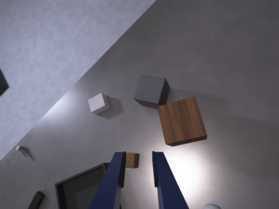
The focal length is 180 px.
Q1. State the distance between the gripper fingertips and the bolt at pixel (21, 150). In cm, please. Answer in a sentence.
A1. Right now, the bolt at pixel (21, 150) is 29.3 centimeters from the gripper tips.

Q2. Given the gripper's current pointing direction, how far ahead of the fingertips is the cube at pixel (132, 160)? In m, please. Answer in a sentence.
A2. The fingertips would draw even with the cube at pixel (132, 160) after a forward move of 0.069 meters.

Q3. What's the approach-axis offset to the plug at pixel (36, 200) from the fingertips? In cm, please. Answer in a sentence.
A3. Only counting the approach direction, the plug at pixel (36, 200) is forward of the fingertip plane by 7.9 centimeters.

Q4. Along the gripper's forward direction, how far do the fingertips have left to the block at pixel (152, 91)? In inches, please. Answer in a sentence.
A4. Along where the gripper points, the separation between its tips and the block at pixel (152, 91) is 4.3 inches.

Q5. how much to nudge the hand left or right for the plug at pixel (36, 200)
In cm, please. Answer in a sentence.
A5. The left-right offset of the plug at pixel (36, 200) with respect to the end effector is 17.0 centimeters left.

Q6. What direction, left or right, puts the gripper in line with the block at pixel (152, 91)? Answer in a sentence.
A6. Relative to my fingers, the block at pixel (152, 91) is on my right.

